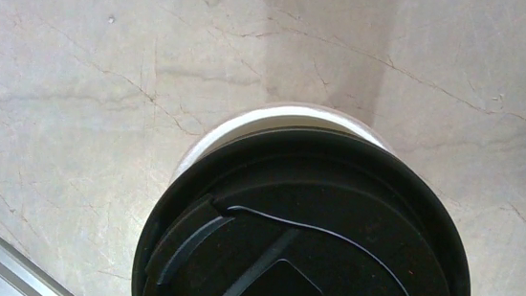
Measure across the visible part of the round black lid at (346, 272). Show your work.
Physical size ≈ 8.7 cm
Edges: (133, 272), (467, 272)
Size in pixels = 467 - 133 = 334 px
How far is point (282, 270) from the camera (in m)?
0.081
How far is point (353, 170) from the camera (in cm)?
9.0
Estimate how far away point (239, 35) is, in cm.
22.3
